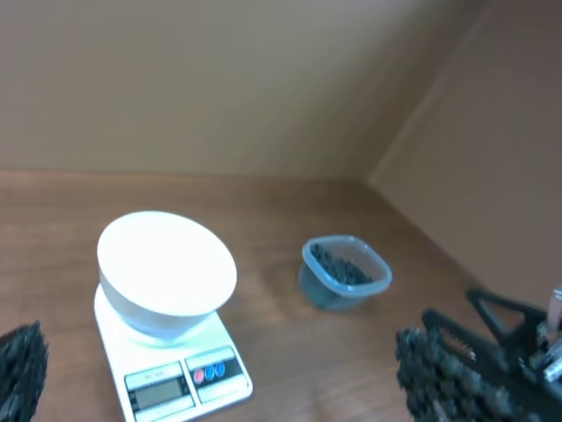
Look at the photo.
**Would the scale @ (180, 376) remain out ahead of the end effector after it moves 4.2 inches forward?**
Yes

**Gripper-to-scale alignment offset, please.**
Left 2.2 inches, down 11.0 inches

